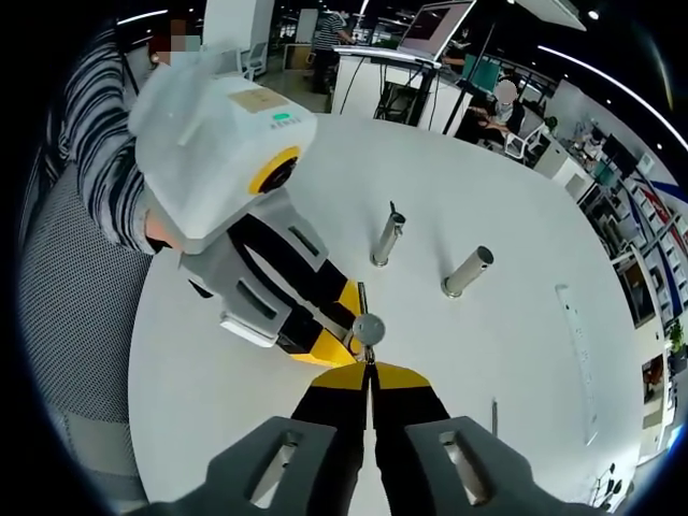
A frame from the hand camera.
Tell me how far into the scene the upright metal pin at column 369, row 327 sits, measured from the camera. approx. 5.0 inches
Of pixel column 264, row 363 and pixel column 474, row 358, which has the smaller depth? pixel column 264, row 363
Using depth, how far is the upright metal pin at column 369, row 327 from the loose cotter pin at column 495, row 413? approx. 6.8 inches
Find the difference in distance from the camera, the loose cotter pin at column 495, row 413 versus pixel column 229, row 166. approx. 4.0 inches
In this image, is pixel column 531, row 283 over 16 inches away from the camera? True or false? false
